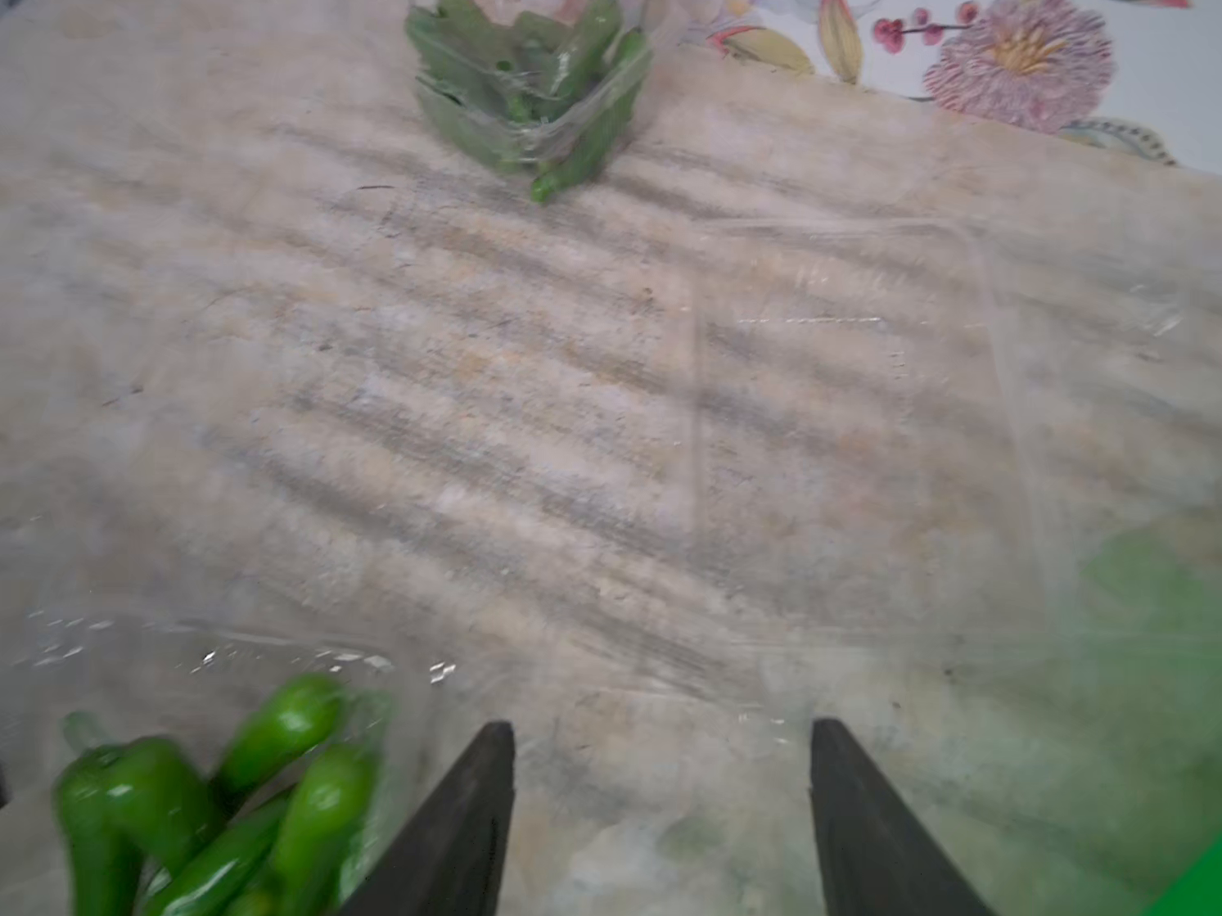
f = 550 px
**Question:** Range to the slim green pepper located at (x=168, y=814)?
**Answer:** 179 mm

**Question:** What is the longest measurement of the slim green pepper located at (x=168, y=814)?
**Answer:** 39 mm

